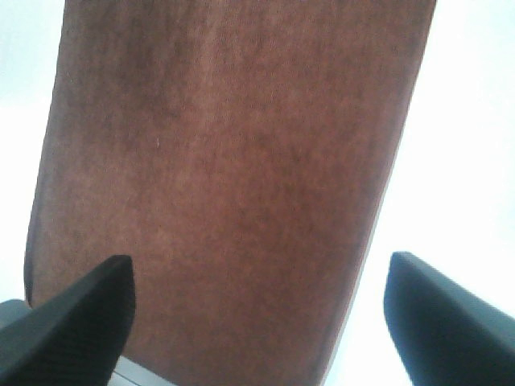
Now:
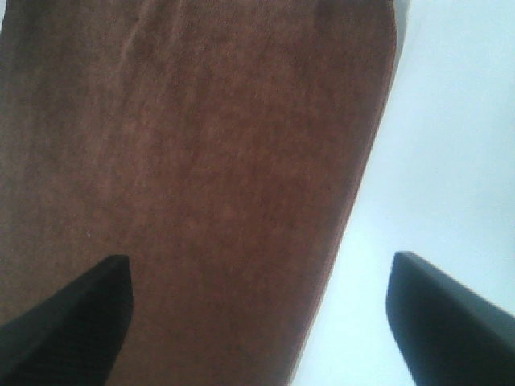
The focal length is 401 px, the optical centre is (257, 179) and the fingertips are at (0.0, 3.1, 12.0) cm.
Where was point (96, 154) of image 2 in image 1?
[163, 64]
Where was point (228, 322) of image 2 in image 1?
[300, 203]
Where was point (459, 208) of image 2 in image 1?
out of view
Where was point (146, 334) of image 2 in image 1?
[217, 234]
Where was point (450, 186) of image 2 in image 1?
out of view
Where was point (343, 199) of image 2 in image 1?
[410, 58]
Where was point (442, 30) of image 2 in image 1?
out of view
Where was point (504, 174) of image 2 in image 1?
out of view
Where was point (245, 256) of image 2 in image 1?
[313, 135]
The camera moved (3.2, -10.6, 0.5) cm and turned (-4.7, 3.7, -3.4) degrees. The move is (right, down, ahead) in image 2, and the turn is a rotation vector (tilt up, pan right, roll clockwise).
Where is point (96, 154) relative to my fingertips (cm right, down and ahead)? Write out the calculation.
Same point in image 1: (163, 64)
Lens distortion: small
Without the rotation = (163, 64) rotated by (4.7, -3.7, 3.4) degrees = (140, 19)
Parallax in y = 19 − 154 = -135 px
Pixels from centre = 19 − 179 = -160 px
Depth = (focal length × move down − pixels from centre × move ahead) ÷ parallax = (401 × (-10.6) − (-160) × 0.5) ÷ (-135) = (-4250.6 − (-80)) ÷ (-135) = -4170.6 ÷ (-135) = 30.9 cm
Right of the camera = (x − centre x) × depth ÷ focal length = (96 − 257) × 30.9 ÷ 401 = -12.4 cm
Down from the camera = (y − centre y) × depth ÷ focal length = (154 − 179) × 30.9 ÷ 401 = -1.9 cm
From the fingertips = (right, down, depth) − fingertips = (-12.4, -1.9, 30.9) − (0.0, 3.1, 12.0) = (-12.4, -5.0, 18.9) cm
Between the fingers? no
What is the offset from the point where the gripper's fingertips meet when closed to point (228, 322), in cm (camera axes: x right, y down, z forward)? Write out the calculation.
Same point in image 1: (300, 203)
Lens distortion: small
Without the rotation = (300, 203) rotated by (4.7, -3.7, 3.4) degrees = (273, 172)
Parallax in y = 172 − 322 = -150 px
Pixels from centre = 172 − 179 = -7 px
Depth = (focal length × move down − pixels from centre × move ahead) ÷ parallax = (401 × (-10.6) − (-7) × 0.5) ÷ (-150) = (-4250.6 − (-3.5)) ÷ (-150) = -4247.1 ÷ (-150) = 28.3 cm
Right of the camera = (x − centre x) × depth ÷ focal length = (228 − 257) × 28.3 ÷ 401 = -2.0 cm
Down from the camera = (y − centre y) × depth ÷ focal length = (322 − 179) × 28.3 ÷ 401 = 10.1 cm
From the fingertips = (right, down, depth) − fingertips = (-2.0, 10.1, 28.3) − (0.0, 3.1, 12.0) = (-2.0, 7.0, 16.3) cm
Between the fingers? no
